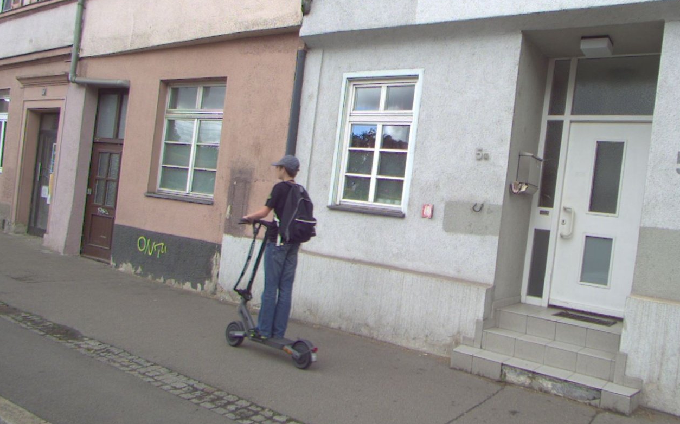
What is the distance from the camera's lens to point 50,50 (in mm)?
11330

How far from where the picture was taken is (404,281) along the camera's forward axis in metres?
5.96

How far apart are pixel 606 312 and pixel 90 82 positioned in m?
9.21

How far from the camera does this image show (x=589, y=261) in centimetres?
572

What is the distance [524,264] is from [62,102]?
9.31m

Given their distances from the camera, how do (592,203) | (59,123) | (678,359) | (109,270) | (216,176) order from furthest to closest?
(59,123) > (109,270) > (216,176) > (592,203) > (678,359)

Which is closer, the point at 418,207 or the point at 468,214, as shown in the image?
the point at 468,214

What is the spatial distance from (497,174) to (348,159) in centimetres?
212

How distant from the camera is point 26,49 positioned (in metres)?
12.3

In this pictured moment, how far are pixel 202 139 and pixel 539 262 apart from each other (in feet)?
17.8

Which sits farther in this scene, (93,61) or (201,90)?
(93,61)

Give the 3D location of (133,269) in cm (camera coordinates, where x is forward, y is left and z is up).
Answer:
(932, 335, -93)

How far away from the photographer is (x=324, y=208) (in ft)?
16.4

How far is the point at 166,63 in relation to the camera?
9152 millimetres

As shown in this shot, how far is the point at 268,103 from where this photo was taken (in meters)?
7.66

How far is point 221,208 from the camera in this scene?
810 centimetres

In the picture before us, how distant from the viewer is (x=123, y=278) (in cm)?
899

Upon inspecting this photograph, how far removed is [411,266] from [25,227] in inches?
373

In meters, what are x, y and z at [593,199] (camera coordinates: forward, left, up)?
(5.68, -2.83, 0.14)

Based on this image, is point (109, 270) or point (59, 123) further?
point (59, 123)

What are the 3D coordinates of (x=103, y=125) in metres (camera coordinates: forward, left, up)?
(10.59, 4.29, 1.53)

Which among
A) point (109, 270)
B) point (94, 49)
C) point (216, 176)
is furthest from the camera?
point (94, 49)

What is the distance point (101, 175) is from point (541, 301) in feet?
27.2
